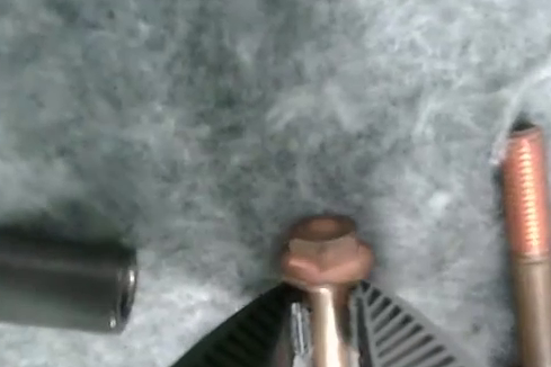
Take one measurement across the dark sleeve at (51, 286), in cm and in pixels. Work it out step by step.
True size ≈ 2.0 cm
Endpoints: (48, 326), (57, 237)
Size in the image = √((57 − 48)² + (326 − 237)²) = 89 px
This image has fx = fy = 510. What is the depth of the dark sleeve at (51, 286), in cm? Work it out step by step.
Distance = focal length × true size ÷ size in the image = 510 × 2.0 ÷ 89 = 11.5 cm
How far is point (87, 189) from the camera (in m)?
0.11
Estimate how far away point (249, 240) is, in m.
0.12
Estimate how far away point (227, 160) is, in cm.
11.1
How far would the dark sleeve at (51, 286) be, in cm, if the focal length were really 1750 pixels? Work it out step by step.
Distance = focal length × true size ÷ size in the image = 1750 × 2.0 ÷ 89 = 39.3 cm
